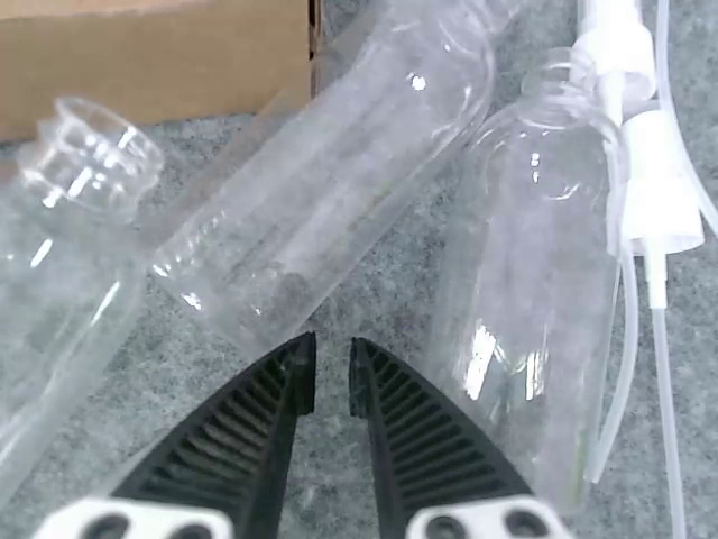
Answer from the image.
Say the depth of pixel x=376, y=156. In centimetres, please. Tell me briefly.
It's roughly 15.0 centimeters from the lens.
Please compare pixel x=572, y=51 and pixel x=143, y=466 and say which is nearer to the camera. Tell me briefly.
Pixel x=143, y=466 sits closer.
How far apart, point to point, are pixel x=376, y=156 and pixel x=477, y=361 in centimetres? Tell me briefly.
About 6.6 centimeters, straight-line.
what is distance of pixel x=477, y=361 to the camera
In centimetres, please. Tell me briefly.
I'd estimate 14.3 centimeters.
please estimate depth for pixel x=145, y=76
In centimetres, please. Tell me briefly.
12.5 centimeters or so.
